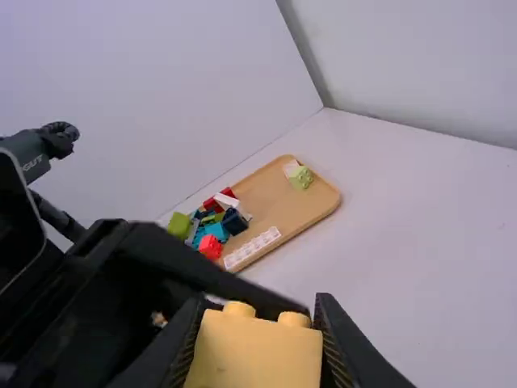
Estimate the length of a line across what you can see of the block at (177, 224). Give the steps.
Real span ≈ 3.7 cm
Edges: (169, 222), (188, 228)
Span in pixels = √((188 - 169)² + (228 - 222)²) = 20 px
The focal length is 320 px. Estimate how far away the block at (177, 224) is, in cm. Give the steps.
Depth = focal length × real span / span in pixels = 320 × 3.7 / 20 = 59.2 cm
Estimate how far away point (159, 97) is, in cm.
70.8
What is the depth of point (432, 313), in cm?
28.1
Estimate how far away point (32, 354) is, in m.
0.096
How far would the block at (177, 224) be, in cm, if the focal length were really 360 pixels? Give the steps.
Depth = focal length × real span / span in pixels = 360 × 3.7 / 20 = 66.6 cm
